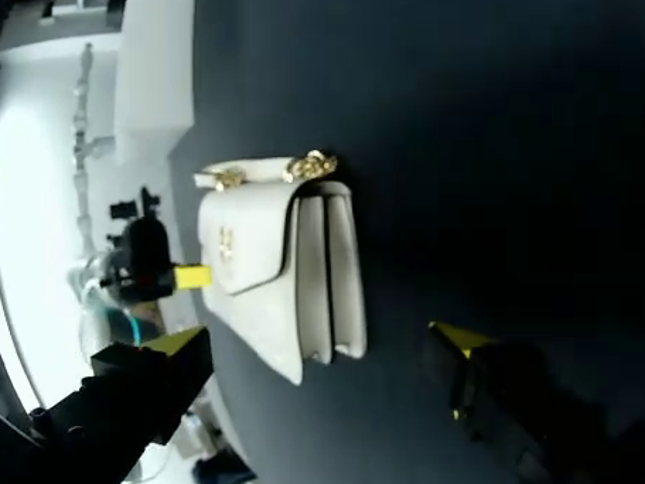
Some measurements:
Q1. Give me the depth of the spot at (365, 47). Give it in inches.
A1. The camera is 6.3 inches from the spot at (365, 47).

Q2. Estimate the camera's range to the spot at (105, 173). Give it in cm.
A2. Roughly 221.6 centimetres.

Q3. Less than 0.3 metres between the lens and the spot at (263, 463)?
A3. no

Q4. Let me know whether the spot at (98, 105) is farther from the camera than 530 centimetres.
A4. no

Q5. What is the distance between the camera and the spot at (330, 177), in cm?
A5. Roughly 21.0 centimetres.

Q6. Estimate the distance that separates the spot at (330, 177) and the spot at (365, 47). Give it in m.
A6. Close to 0.094 metres.

